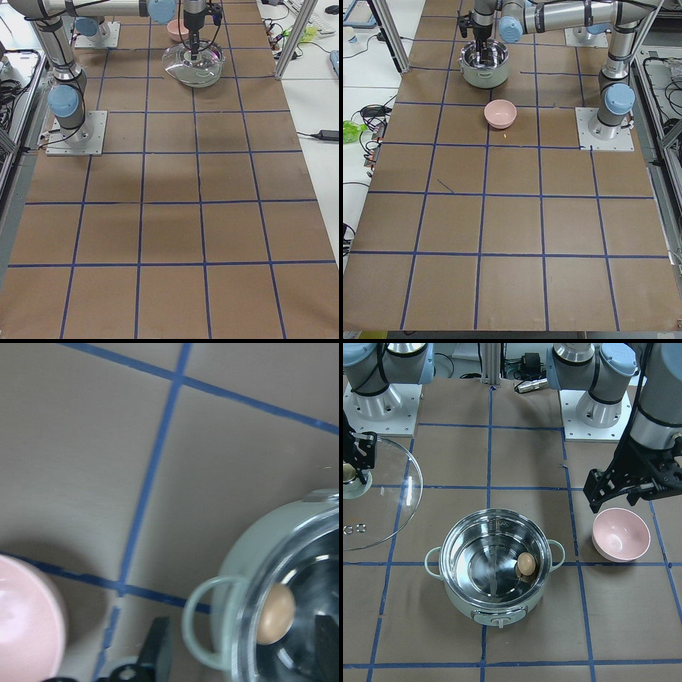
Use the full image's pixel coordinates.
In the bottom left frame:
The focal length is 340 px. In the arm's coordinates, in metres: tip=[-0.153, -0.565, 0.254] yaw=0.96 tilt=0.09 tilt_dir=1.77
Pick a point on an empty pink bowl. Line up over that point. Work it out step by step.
Empty pink bowl: pixel (12, 617)
Spot straight below the gripper: (212, 551)
Offset right in the image ≈ -0.217 m
Offset up in the image ≈ -0.062 m
Image right, in the arm's axes = (cos(yaw), sin(yaw)) = (cos(0.96), sin(0.96)) = (0.574, 0.819)
Image up, in the arm's axes = (-sin(yaw), cos(yaw)) = (-0.819, 0.574)
Move = offset right × image right + offset up × image up = -0.217 × (0.574, 0.819) + (-0.062) × (-0.819, 0.574) = (-0.074, -0.213) m
Target = tip + move = (-0.153, -0.565) + (-0.074, -0.213) = (-0.227, -0.778) m
Length of the move = √((-0.074)² + (-0.213)²) = 0.225 m
Lined up to begin with (within 0.02 m)? 0.225 ≥ 0.02, so no
